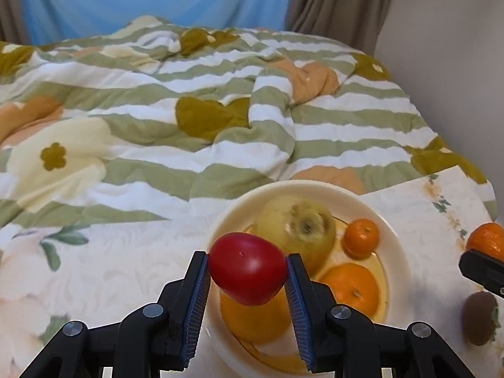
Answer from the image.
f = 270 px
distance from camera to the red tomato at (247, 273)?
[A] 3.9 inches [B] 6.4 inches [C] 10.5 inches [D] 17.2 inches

[A] 3.9 inches

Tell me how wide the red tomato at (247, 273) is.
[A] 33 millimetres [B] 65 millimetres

[A] 33 millimetres

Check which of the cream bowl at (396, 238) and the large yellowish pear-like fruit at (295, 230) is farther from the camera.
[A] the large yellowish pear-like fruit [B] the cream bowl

[B] the cream bowl

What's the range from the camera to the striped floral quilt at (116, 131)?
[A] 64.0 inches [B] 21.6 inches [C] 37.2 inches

[B] 21.6 inches

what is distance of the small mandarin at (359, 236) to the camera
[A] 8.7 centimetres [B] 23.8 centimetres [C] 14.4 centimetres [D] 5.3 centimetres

[B] 23.8 centimetres

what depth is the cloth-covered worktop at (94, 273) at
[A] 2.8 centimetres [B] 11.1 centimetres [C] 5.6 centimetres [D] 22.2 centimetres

[D] 22.2 centimetres

